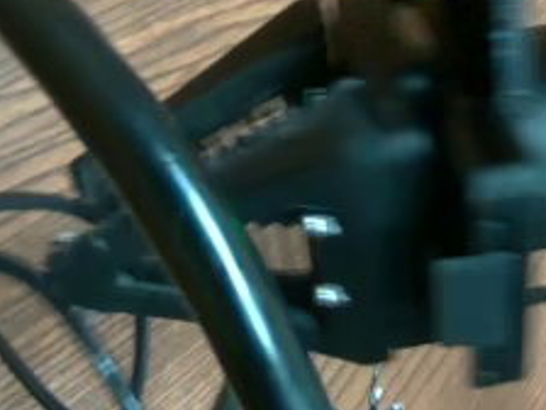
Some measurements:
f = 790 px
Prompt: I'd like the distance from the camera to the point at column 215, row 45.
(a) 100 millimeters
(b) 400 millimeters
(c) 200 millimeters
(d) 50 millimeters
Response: (b)

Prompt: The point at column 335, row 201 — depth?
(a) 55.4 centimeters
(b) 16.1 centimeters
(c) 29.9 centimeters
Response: (b)

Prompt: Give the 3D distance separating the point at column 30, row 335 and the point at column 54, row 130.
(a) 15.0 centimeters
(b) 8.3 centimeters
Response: (b)

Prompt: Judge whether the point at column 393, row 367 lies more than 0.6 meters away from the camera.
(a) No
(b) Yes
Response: (a)

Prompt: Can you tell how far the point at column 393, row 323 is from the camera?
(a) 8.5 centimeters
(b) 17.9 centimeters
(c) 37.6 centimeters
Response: (b)

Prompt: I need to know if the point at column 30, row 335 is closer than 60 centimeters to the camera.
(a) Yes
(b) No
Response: (a)

